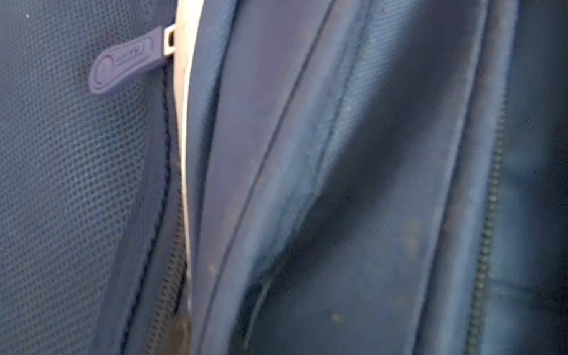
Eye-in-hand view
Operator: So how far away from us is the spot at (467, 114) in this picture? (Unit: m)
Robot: 0.085 m
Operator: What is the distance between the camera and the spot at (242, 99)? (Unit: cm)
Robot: 8.5 cm
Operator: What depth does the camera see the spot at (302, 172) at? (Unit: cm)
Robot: 8.8 cm
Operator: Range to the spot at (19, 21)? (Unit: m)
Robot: 0.130 m
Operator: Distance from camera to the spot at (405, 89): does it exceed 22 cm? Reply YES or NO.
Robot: NO
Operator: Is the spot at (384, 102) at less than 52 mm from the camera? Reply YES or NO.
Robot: NO
